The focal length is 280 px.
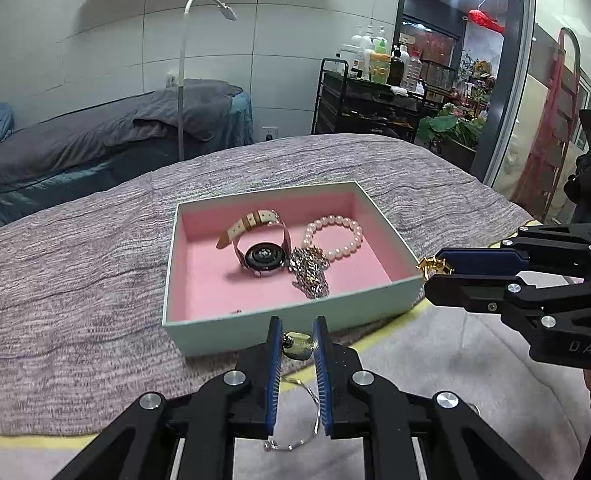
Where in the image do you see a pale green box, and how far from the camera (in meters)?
(293, 314), 0.180 meters

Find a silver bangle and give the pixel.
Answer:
[297, 417]

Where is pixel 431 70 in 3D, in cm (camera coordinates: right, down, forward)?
(230.7, -292.7, 367.8)

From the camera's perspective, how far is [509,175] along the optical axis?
166.5 centimetres

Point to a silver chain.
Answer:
(311, 273)

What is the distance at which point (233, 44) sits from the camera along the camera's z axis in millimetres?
1113

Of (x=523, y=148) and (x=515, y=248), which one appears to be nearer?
(x=515, y=248)

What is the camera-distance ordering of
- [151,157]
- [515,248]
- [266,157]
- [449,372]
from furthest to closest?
[151,157] → [266,157] → [449,372] → [515,248]

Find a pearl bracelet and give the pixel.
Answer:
(335, 237)

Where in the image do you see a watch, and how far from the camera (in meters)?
[261,257], 0.264 meters

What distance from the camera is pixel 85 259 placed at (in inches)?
10.24

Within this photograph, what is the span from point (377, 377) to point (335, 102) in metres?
1.09

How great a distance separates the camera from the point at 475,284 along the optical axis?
11.4 centimetres

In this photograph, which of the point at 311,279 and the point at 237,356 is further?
the point at 311,279

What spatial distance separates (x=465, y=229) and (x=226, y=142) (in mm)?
756

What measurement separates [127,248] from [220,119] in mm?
631

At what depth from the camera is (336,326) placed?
20.7 cm

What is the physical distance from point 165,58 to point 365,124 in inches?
42.31

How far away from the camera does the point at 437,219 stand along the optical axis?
0.34 meters

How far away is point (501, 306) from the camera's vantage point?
99 mm

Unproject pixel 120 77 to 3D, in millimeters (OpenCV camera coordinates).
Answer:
(-951, -900, 1092)

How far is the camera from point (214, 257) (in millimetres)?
275

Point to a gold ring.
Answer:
[430, 265]
